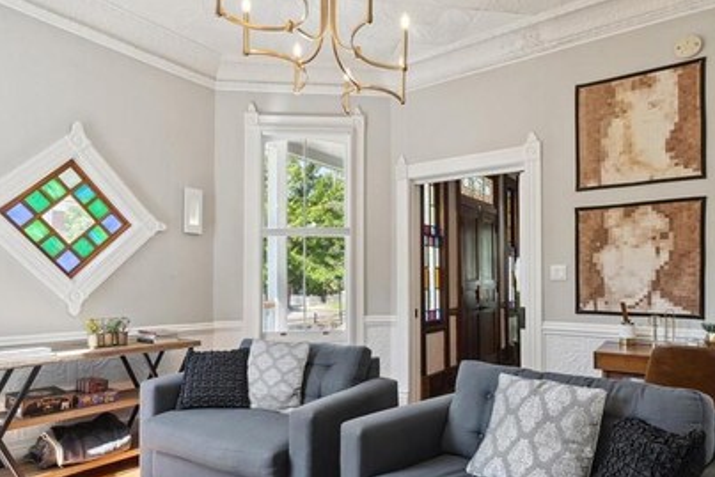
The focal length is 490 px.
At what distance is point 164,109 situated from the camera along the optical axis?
13.0 ft

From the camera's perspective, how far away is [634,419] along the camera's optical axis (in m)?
1.60

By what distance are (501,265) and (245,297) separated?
3.84 meters

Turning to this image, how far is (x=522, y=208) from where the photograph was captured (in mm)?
3808

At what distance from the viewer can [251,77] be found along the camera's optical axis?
14.3ft

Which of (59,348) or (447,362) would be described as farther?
(447,362)

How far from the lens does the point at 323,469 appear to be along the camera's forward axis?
2098 mm

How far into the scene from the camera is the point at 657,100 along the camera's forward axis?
3298 millimetres

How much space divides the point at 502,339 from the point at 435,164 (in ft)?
11.1

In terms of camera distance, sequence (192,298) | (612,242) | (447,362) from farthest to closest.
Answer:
(447,362)
(192,298)
(612,242)

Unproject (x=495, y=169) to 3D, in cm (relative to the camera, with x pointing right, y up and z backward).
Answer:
(110, 53, -398)

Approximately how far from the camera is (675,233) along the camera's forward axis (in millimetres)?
3137

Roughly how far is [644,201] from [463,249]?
2.38 meters

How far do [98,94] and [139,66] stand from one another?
1.41 feet

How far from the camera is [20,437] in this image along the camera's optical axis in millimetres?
2929

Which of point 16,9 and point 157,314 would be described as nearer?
point 16,9

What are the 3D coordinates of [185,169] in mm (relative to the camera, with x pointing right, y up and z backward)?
(-1385, 536, -4069)

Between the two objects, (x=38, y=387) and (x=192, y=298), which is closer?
(x=38, y=387)

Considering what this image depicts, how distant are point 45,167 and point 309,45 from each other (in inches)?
83.5

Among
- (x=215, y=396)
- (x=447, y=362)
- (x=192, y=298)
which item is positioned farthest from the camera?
(x=447, y=362)

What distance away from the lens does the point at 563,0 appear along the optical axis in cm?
347

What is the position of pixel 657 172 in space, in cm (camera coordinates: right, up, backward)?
(194, 41, -325)

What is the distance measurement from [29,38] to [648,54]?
3949mm
